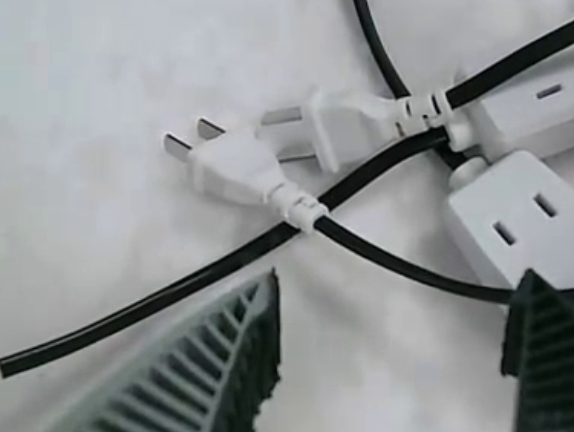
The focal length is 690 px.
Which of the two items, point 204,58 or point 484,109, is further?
point 204,58

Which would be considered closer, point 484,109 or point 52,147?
point 484,109

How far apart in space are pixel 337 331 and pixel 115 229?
0.215 feet

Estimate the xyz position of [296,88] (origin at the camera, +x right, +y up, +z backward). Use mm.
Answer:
(3, 35, -190)

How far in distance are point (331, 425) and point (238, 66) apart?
3.85 inches

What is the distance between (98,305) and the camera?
183mm

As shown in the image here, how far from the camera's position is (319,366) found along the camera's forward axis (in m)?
0.168

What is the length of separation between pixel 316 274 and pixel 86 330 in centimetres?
5.7

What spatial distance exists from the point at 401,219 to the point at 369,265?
0.047 ft

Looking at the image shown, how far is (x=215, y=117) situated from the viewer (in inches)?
7.57

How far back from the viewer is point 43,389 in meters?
0.179

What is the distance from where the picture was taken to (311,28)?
0.632 feet

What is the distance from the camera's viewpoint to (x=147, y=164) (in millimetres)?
192

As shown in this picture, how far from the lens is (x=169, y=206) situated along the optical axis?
0.614ft

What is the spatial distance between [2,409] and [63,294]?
31mm

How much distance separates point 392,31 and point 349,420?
10.0cm

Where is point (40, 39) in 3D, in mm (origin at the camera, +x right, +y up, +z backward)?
(-74, 53, -208)

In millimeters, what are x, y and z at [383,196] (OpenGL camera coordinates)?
(25, 5, -176)

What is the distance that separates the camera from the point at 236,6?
0.651ft

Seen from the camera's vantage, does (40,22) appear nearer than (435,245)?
No

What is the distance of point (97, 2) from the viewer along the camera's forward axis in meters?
0.208
